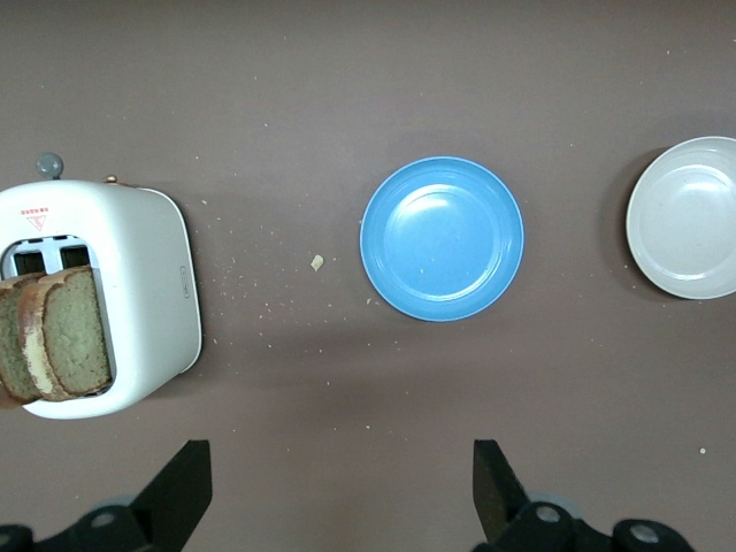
<question>If the image were mirrored left to right before planning, on which side, right or left, would the white toaster appear?</question>
<answer>right</answer>
<question>From the middle of the image, which direction, right or left, should a sideways sweep go so that it meets the white toaster on its way to the border?</question>
<answer>left</answer>
